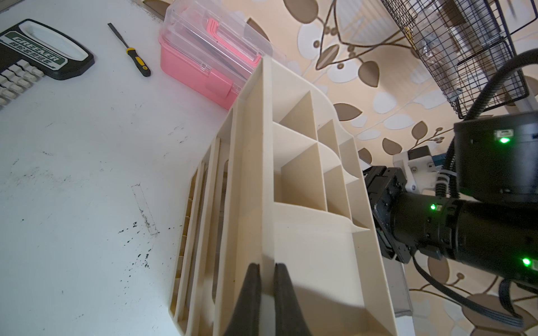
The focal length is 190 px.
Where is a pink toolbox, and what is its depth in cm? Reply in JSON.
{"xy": [213, 48], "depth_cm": 37.2}
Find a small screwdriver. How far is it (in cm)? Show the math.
Pixel: (144, 70)
Opposite edges: (110, 23), (149, 76)
Apparent size = √((149 − 110)² + (76 − 23)²) = 66 px
Physical size ≈ 13.5 cm
Distance from the camera = focal length × physical size / apparent size = 190 × 13.5 / 66 = 38.9 cm
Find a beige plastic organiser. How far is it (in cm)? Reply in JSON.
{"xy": [279, 204], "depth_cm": 12.8}
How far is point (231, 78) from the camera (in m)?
0.41
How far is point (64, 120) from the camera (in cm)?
29.7
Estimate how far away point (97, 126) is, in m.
0.32
